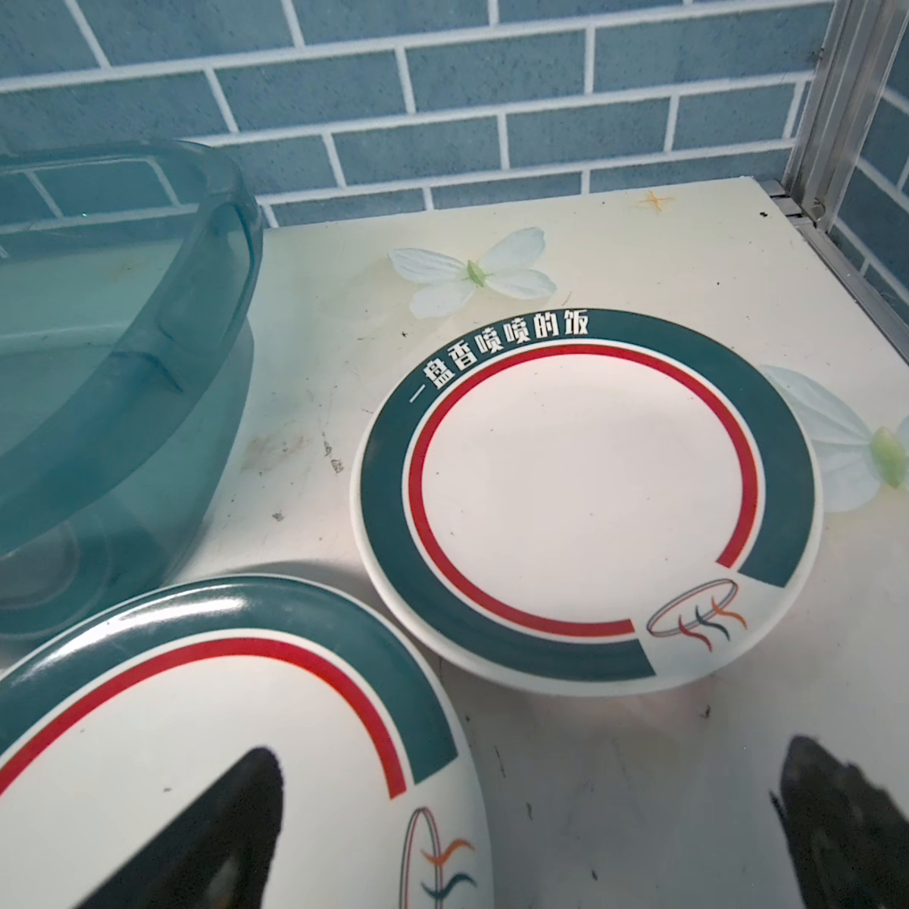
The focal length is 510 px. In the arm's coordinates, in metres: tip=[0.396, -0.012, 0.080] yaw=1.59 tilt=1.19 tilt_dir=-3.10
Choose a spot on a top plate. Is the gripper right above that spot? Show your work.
Top plate: pixel (588, 506)
Spot straight below the gripper: (532, 832)
Offset right in the image ≈ 0.025 m
Offset up in the image ≈ 0.107 m
Image right, in the arm's axes = (cos(yaw), sin(yaw)) = (cos(1.59), sin(1.59)) = (-0.019, 1.000)
Image up, in the arm's axes = (-sin(yaw), cos(yaw)) = (-1.000, -0.019)
Move = offset right × image right + offset up × image up = 0.025 × (-0.019, 1.000) + 0.107 × (-1.000, -0.019) = (-0.107, 0.023) m
Goal = tip + move = (0.396, -0.012) + (-0.107, 0.023) = (0.289, 0.011) m
Length of the move = √((-0.107)² + 0.023²) = 0.109 m
Lined up (within 0.02 m)? 0.109 ≥ 0.02, so no
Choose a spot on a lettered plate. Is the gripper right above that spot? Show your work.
Lettered plate: pixel (234, 708)
Spot straight below the gripper: (532, 832)
Offset right in the image ≈ -0.099 m
Offset up in the image ≈ 0.032 m
Image right, in the arm's axes = (cos(yaw), sin(yaw)) = (cos(1.59), sin(1.59)) = (-0.019, 1.000)
Image up, in the arm's axes = (-sin(yaw), cos(yaw)) = (-1.000, -0.019)
Move = offset right × image right + offset up × image up = -0.099 × (-0.019, 1.000) + 0.032 × (-1.000, -0.019) = (-0.030, -0.100) m
Goal = tip + move = (0.396, -0.012) + (-0.030, -0.100) = (0.366, -0.112) m
Length of the move = √((-0.030)² + (-0.100)²) = 0.104 m
Lined up (within 0.02 m)? 0.104 ≥ 0.02, so no
